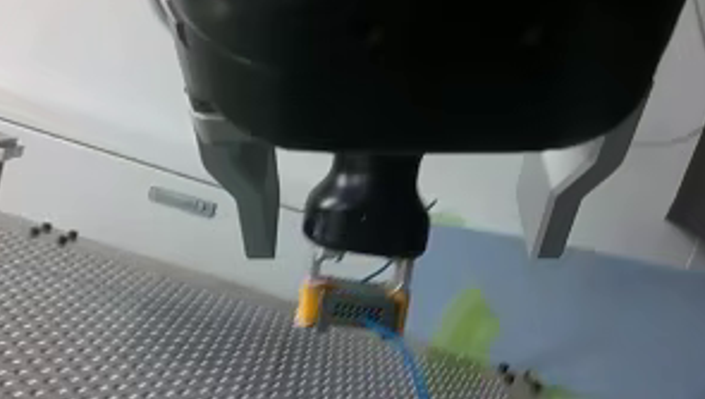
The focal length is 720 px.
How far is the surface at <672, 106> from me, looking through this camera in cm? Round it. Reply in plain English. The picture puts the surface at <672, 106> at a depth of 142 cm.
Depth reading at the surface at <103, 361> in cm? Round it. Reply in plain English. The camera's distance to the surface at <103, 361> comes out to 52 cm.
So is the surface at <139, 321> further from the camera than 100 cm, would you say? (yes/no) No.
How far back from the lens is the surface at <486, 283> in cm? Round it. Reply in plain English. The surface at <486, 283> is at a depth of 111 cm.
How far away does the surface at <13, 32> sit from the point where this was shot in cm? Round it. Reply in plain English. The surface at <13, 32> sits 136 cm from the camera.
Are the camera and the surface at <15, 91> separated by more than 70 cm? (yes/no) Yes.
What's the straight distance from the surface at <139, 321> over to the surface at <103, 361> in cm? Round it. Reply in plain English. The distance separating the surface at <139, 321> and the surface at <103, 361> is roughly 10 cm.
